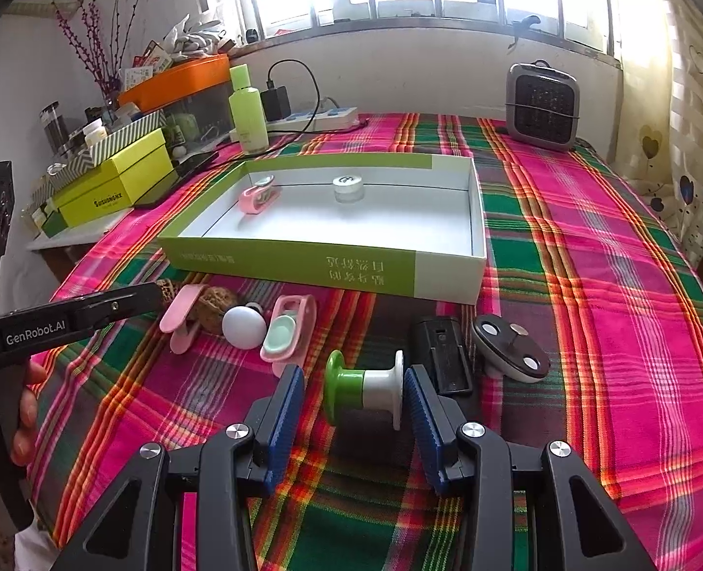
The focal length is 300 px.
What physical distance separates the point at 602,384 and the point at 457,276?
106 millimetres

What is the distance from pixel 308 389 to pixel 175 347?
3.68 inches

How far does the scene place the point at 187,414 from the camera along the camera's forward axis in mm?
137

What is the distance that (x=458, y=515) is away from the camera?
0.089 metres

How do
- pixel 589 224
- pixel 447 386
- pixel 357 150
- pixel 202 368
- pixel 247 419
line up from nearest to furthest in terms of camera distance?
pixel 247 419 → pixel 447 386 → pixel 202 368 → pixel 589 224 → pixel 357 150

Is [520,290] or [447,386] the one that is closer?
[447,386]

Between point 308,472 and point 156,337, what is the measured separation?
146 mm

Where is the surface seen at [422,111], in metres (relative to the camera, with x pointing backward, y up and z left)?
(-0.583, 0.392, -0.158)

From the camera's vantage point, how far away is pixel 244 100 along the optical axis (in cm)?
37.9

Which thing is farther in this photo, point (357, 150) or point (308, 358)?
point (357, 150)

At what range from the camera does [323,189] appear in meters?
0.290

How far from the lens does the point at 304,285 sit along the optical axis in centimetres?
19.7

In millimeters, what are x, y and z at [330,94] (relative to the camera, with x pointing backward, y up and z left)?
(-602, 450, 49)

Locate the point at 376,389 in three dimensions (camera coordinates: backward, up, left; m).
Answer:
(-0.114, -0.041, -0.010)

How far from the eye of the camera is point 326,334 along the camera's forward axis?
0.167 meters

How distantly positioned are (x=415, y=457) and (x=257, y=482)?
7.5 cm

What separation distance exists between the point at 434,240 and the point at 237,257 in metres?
0.140

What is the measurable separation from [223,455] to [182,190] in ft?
1.390

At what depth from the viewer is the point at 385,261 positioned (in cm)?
16.1

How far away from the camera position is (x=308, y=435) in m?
0.125

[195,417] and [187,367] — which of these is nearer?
[195,417]

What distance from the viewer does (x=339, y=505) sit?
0.100 metres

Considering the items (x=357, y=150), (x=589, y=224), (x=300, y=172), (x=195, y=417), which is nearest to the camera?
(x=195, y=417)
